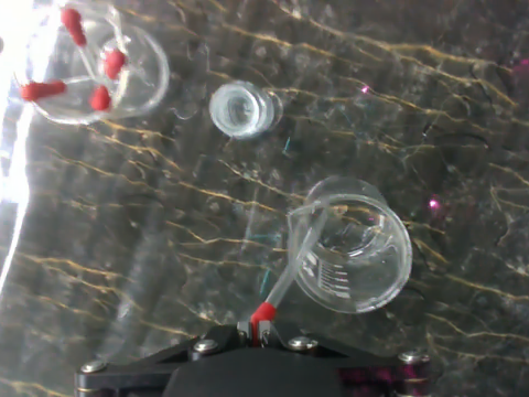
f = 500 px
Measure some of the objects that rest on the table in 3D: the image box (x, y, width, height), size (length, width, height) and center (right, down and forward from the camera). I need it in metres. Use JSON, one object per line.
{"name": "clear glass beaker", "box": [296, 178, 116, 135], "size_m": [0.091, 0.079, 0.106], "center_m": [0.074, 0.034, 0.403]}

